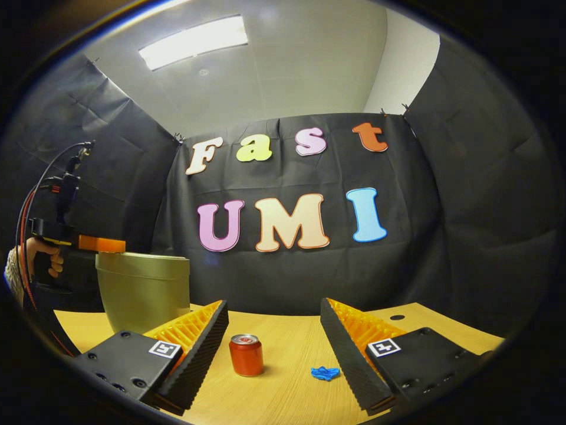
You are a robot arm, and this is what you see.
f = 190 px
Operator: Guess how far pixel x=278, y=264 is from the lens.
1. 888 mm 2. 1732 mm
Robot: 1. 888 mm
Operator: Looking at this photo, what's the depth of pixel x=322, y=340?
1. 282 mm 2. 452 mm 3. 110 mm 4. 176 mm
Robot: 2. 452 mm
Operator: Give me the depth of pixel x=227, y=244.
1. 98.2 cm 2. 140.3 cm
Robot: 1. 98.2 cm
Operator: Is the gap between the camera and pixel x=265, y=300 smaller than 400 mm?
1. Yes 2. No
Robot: 2. No
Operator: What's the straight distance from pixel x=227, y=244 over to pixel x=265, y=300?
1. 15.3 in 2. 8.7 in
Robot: 1. 15.3 in
